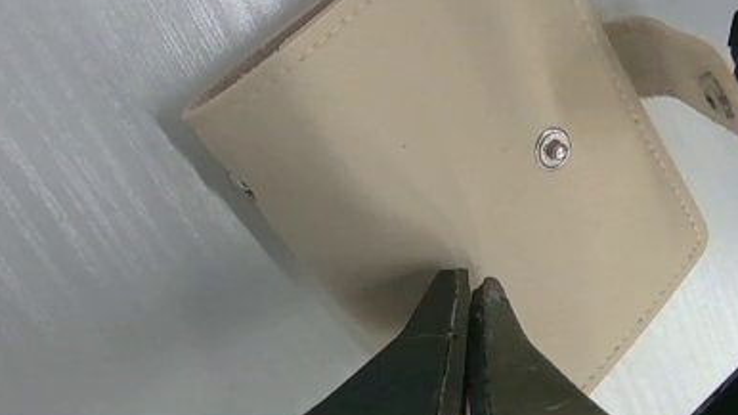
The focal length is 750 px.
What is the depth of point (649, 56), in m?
0.162
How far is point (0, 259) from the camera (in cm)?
11.9
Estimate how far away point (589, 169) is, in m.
0.163
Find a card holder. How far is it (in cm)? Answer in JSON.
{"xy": [452, 123], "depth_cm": 14.3}
